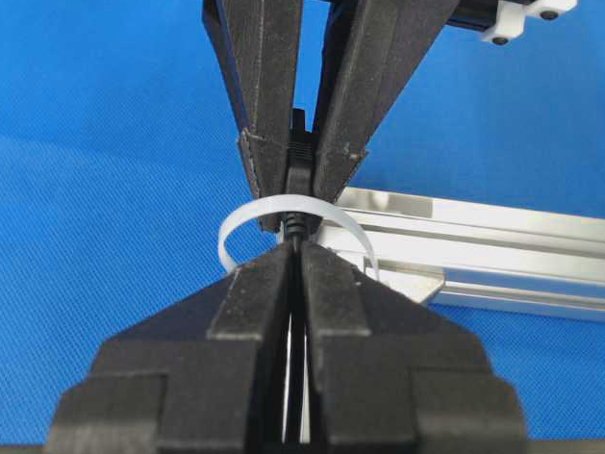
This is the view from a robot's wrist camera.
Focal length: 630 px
the point at (542, 27)–the point at (550, 71) distance (cm): 3.7
measured distance the point at (245, 409) to the point at (292, 245) (cm): 7.2
the point at (165, 230) depth (cm): 24.1
measured depth of the point at (158, 159) (cm): 26.0
the point at (158, 159)–the point at (70, 102) distance (cm): 4.9
